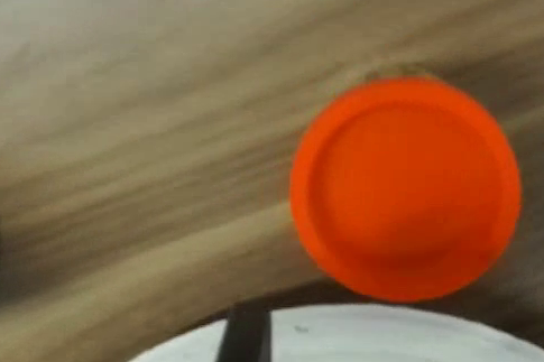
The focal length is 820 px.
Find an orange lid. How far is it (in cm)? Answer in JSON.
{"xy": [407, 173], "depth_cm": 18.2}
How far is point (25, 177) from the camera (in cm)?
24.3
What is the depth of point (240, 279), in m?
0.251
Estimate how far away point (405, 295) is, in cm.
18.9
